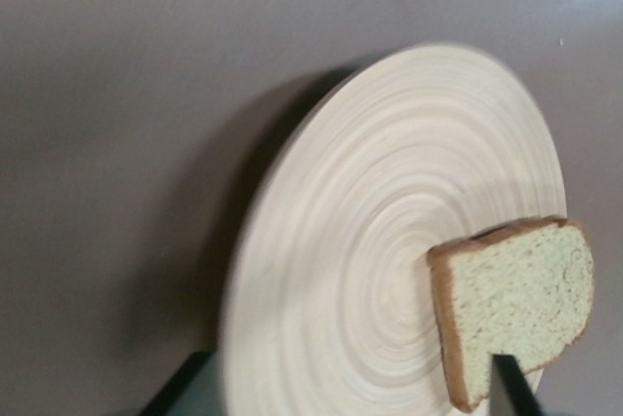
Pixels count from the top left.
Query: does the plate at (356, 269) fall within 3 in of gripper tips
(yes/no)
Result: No
